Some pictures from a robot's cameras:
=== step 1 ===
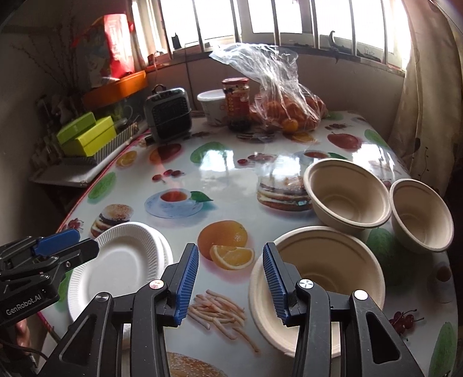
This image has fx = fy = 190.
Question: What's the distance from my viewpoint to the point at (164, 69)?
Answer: 63.5 centimetres.

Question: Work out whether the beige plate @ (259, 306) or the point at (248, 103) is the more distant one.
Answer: The point at (248, 103).

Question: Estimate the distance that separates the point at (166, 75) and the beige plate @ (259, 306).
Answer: 82.1 centimetres.

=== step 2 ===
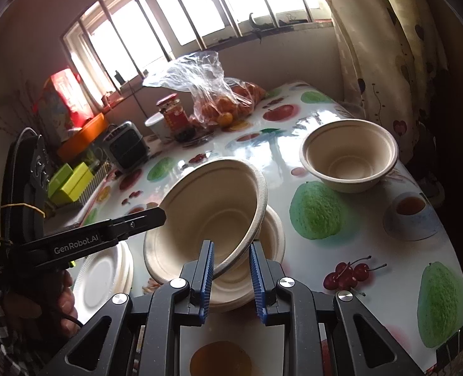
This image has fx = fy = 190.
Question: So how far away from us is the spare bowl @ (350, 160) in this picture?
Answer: 24.1 centimetres.

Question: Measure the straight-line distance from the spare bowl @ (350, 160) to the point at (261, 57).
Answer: 53.9 centimetres.

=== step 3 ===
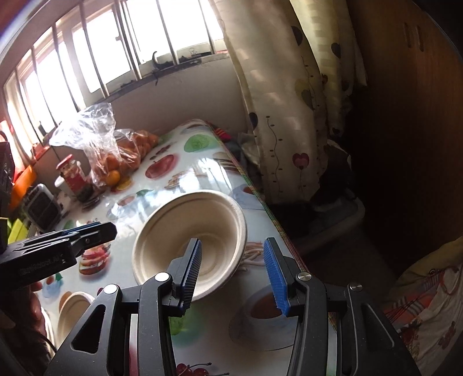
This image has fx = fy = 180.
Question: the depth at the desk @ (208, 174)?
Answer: 31.2 centimetres.

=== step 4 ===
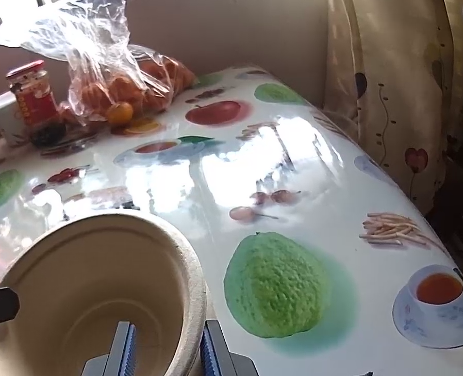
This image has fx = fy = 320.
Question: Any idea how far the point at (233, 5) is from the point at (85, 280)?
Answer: 65.1 centimetres.

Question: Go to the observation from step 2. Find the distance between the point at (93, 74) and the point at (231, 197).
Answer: 102.5 centimetres.

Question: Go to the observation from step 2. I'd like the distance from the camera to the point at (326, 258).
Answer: 17.5 centimetres.

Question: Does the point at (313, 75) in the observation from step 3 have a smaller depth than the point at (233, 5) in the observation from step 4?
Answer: Yes.

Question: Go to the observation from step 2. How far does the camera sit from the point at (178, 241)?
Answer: 19.0 centimetres.

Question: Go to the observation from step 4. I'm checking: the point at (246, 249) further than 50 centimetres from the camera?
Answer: No.

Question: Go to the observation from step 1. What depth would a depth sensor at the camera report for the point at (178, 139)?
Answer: 48.7 centimetres.

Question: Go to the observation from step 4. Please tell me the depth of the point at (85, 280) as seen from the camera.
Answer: 16.7 centimetres.

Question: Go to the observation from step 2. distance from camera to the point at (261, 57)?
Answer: 56.9 centimetres.

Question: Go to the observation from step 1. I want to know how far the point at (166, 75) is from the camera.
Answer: 65.0 centimetres.

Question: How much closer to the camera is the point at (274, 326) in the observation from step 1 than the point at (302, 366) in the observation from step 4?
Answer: 3.1 centimetres.

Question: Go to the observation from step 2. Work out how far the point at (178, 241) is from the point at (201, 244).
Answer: 2.5 centimetres.

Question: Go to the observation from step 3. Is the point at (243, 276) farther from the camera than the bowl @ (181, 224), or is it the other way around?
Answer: The bowl @ (181, 224).

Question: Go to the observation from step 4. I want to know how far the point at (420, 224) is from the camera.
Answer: 24.5 centimetres.

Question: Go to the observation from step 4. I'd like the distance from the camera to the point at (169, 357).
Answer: 13.8 centimetres.

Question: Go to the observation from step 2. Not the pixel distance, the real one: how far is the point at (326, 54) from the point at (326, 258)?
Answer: 71.1 centimetres.

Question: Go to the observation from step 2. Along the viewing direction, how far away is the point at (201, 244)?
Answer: 19.5 centimetres.

